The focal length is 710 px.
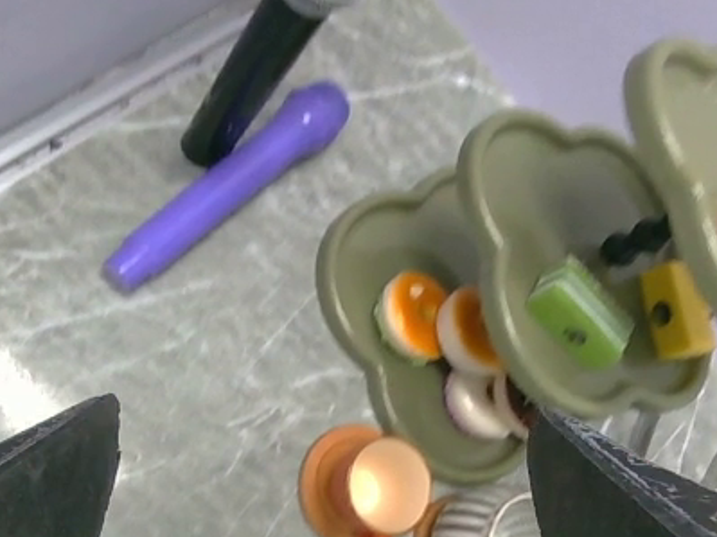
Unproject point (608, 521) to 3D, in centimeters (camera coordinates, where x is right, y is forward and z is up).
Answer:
(3.7, 10.0, -3.7)

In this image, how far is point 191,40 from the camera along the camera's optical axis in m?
0.585

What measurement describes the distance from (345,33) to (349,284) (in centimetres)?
24.5

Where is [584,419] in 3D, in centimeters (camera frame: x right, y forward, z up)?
(14.0, 42.9, -9.3)

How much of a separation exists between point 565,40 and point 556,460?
0.630 meters

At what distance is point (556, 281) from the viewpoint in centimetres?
43.2

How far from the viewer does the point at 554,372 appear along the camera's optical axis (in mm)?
423

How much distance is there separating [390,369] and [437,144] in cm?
23.0

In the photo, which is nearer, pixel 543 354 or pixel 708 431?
pixel 543 354

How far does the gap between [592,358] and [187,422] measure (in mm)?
265

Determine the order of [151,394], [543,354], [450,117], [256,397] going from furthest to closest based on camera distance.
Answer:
[450,117] > [256,397] > [151,394] > [543,354]

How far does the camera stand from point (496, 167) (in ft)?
1.538

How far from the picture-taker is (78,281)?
1.501 feet

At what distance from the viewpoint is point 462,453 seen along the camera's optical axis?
550mm

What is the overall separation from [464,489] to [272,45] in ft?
1.161

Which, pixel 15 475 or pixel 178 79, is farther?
pixel 178 79

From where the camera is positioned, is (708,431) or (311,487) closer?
(311,487)

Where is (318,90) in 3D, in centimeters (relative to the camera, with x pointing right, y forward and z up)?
(-3.1, 55.6, 13.6)

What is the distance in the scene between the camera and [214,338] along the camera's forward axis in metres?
0.489

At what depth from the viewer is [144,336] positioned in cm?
46.6

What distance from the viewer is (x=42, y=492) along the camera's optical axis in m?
0.109

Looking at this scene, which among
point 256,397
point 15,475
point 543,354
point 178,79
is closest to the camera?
point 15,475

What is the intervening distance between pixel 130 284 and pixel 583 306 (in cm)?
28.7
